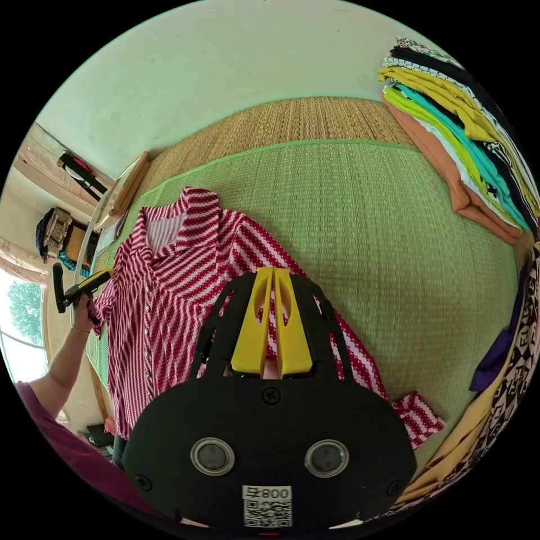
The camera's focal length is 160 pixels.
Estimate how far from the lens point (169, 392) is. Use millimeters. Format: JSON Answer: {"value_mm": 41}
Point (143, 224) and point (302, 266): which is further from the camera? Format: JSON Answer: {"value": "point (143, 224)"}
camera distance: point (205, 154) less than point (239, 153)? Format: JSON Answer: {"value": false}
